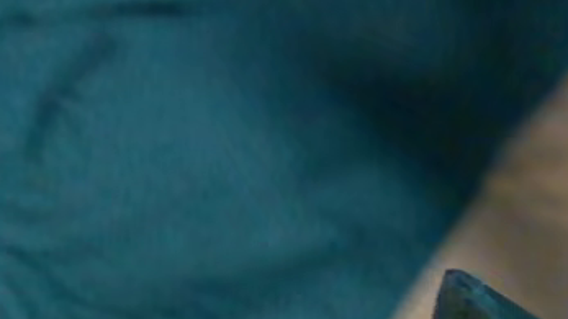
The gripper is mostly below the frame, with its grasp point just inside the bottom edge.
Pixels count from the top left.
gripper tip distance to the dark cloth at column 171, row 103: 7 inches
